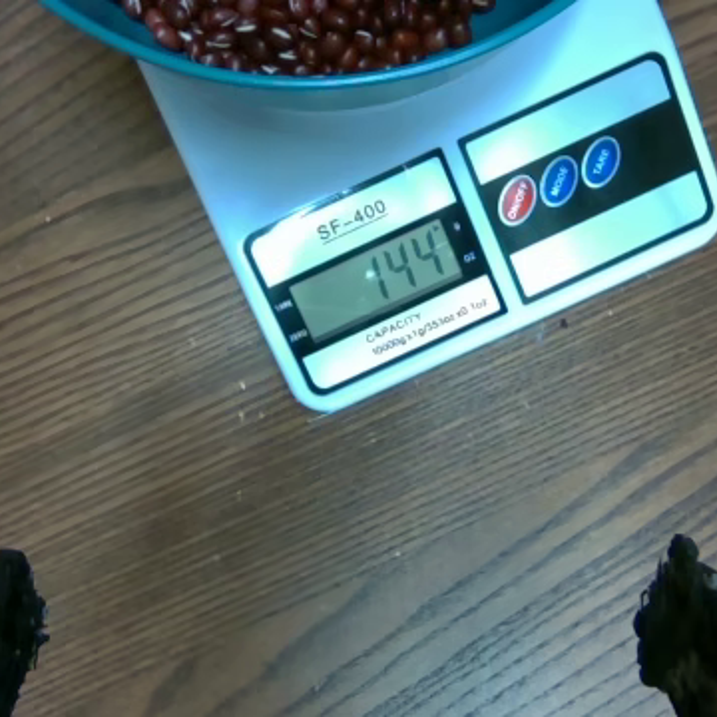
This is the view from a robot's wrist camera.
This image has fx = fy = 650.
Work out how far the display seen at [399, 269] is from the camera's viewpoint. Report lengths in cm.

20.5cm.

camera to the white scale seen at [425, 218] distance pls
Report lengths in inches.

8.0in.

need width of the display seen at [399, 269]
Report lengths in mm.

19mm.

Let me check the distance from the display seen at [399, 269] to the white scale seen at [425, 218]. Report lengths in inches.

0.7in.

